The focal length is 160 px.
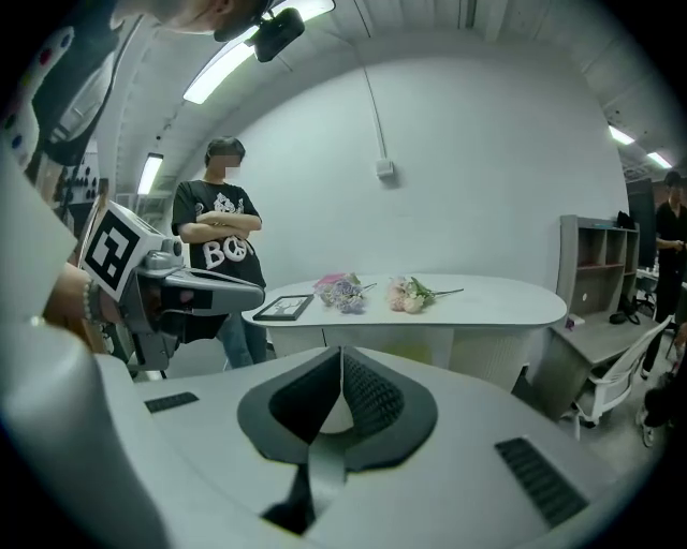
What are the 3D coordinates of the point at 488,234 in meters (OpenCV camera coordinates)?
(0.722, -0.183, 0.652)

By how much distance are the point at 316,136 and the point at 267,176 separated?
47.7cm

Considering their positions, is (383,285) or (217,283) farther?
(383,285)

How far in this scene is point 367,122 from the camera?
29.43 inches

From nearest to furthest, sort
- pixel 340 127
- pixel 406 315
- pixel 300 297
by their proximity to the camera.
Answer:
pixel 406 315 → pixel 300 297 → pixel 340 127

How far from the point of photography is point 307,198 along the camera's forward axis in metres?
0.99

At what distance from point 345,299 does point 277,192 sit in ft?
3.35

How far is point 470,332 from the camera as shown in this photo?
0.41 m

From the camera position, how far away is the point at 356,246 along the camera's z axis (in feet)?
3.05

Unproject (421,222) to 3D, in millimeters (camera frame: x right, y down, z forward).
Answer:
(388, -248, 774)

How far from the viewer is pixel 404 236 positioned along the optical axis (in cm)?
82.1

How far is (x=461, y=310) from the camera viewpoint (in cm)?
37.5

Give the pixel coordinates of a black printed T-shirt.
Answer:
[223, 264]

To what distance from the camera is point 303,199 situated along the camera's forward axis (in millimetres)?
1001

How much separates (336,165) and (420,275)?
2.595 ft

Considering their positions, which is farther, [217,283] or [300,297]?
[300,297]

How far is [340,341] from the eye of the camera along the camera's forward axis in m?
0.57

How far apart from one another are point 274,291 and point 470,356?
866mm
